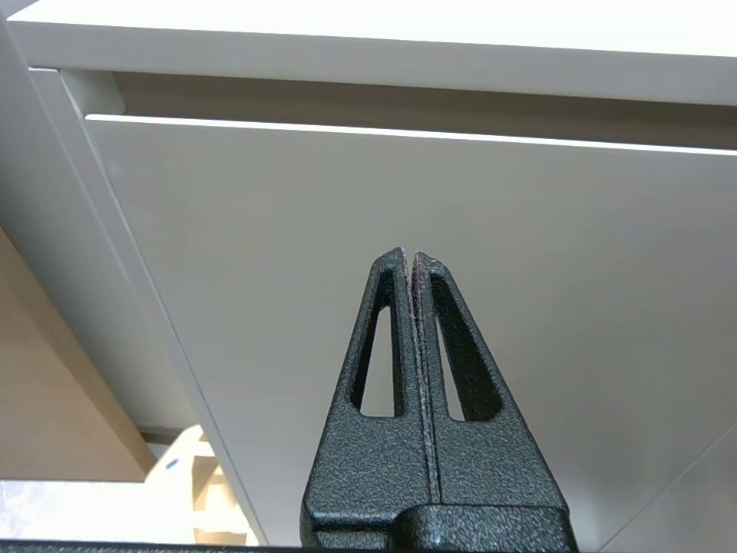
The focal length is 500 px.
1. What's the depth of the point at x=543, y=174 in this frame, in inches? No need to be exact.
8 inches
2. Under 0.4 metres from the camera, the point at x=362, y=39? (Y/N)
Y
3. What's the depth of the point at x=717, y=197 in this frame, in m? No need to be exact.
0.21 metres
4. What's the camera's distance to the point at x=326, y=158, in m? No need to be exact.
0.22 metres
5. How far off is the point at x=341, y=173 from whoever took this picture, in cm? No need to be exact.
22 centimetres
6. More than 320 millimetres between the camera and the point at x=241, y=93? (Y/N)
N
